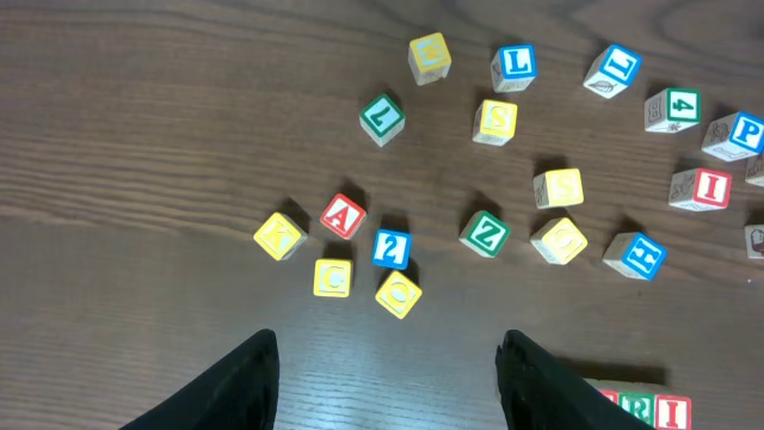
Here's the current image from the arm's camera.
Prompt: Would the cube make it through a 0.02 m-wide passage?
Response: No.

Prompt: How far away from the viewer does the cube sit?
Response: 0.329 m.

